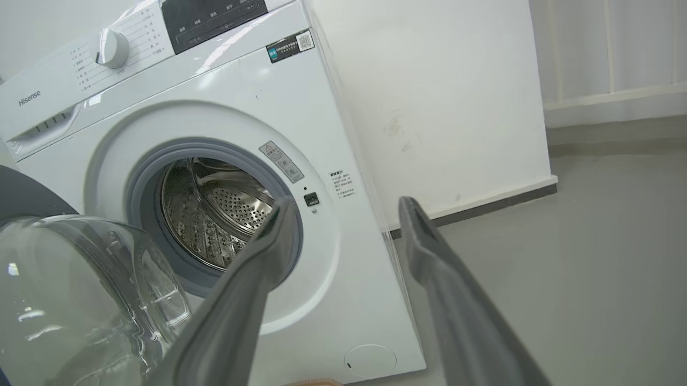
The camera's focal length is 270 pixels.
The distance from the camera to the surface at column 307, row 275 comes out to 21 inches.
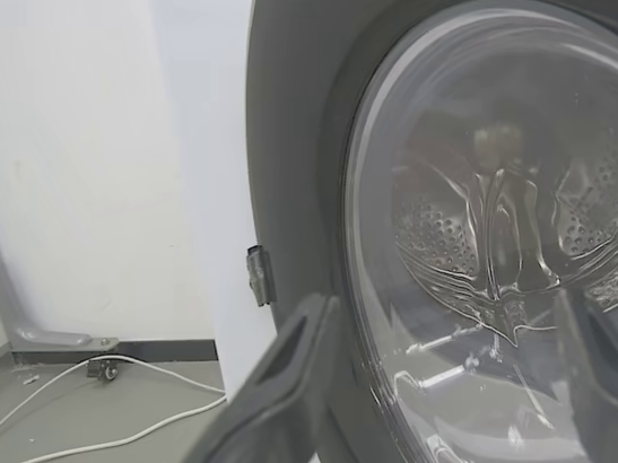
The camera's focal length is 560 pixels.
The distance from the camera to the surface at column 225, row 88 comes out to 18 inches.
